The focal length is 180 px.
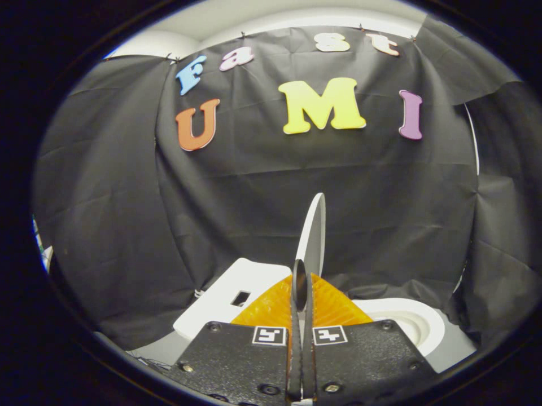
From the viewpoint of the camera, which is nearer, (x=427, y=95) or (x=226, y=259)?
(x=427, y=95)

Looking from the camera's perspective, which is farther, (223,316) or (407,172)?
(407,172)

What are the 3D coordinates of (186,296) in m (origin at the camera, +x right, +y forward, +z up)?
(-0.710, 1.132, -0.818)

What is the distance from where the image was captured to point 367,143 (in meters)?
0.744

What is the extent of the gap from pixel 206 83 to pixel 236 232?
1.127 metres

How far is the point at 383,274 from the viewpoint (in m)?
0.918

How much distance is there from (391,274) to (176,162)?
5.192ft

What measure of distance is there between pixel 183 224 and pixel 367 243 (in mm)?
1188

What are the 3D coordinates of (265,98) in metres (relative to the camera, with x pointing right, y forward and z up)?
(-0.060, 0.817, 0.631)

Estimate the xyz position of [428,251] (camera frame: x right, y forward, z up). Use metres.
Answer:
(0.914, 0.733, -0.335)

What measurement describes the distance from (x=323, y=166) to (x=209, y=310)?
2.680ft

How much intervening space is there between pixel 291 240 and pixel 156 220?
86.6 centimetres

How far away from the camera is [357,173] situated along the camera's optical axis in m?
0.810

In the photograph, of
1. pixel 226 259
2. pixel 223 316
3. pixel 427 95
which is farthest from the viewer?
pixel 226 259

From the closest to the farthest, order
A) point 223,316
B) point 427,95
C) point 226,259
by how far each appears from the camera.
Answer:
1. point 223,316
2. point 427,95
3. point 226,259

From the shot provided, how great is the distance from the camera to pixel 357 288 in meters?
1.021

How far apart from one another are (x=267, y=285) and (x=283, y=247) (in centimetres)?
60.8

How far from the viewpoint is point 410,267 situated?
0.815 m

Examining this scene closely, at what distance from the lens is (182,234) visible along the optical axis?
115.6cm

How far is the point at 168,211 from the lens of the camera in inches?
42.70

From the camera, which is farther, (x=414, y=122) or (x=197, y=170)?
(x=197, y=170)

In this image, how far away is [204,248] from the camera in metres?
1.204

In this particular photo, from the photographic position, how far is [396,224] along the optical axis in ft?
2.713
